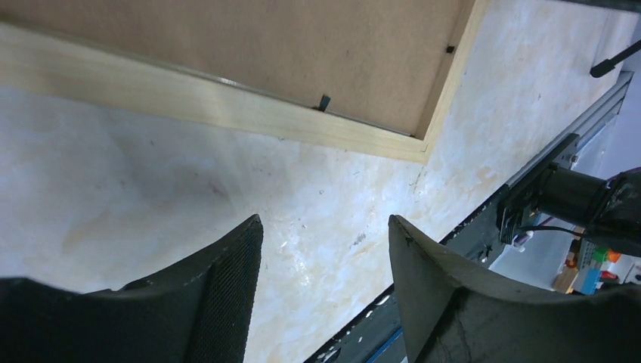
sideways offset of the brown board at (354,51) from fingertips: right 1.4 cm
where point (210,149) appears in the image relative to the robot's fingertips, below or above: above
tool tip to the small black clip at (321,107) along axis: 4.9 cm
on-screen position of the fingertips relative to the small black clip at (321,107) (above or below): below
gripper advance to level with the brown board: 7.0 cm
